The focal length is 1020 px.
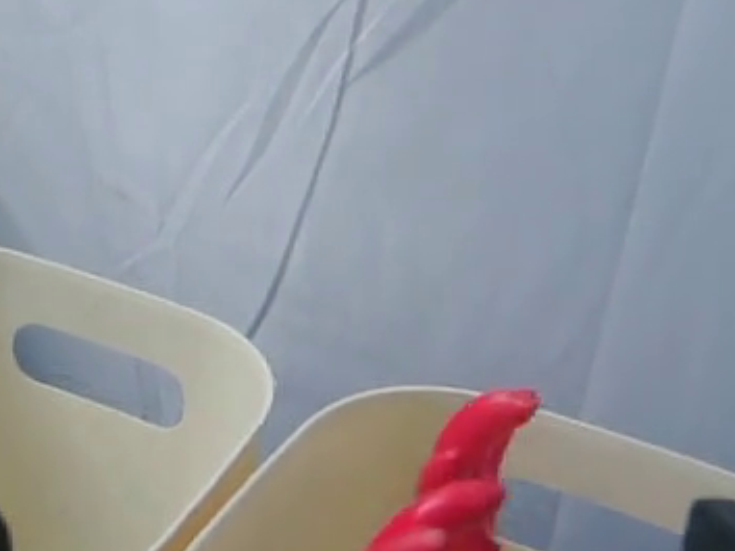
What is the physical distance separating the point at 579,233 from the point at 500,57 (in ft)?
0.29

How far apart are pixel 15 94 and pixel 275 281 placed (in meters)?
0.19

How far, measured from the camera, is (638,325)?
48.6cm

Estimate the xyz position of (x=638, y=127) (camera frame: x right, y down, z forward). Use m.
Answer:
(0.117, -0.064, 0.451)

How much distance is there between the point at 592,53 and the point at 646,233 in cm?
8.5

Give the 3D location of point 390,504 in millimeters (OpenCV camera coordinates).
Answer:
(8, 78, 348)

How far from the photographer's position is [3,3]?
57.3 cm

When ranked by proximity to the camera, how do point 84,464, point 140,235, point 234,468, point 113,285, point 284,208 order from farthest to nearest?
point 140,235
point 284,208
point 84,464
point 113,285
point 234,468

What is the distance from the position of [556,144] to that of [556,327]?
3.62 inches

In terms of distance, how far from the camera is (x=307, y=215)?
0.54 metres

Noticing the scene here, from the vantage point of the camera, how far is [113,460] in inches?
15.47

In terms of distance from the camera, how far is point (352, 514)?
0.34 metres

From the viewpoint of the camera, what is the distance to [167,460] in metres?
0.38

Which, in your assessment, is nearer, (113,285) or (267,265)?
(113,285)

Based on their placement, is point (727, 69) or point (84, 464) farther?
point (727, 69)

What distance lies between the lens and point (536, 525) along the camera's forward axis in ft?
1.32

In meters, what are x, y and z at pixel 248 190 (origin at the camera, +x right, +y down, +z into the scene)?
(-0.063, -0.045, 0.544)

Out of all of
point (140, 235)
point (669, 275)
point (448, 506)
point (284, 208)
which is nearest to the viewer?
point (448, 506)

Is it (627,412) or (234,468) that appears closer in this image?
(234,468)

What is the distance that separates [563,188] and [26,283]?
240mm

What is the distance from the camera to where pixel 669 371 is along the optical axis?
0.49 metres

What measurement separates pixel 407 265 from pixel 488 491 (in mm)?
365

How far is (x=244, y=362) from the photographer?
34.4 centimetres
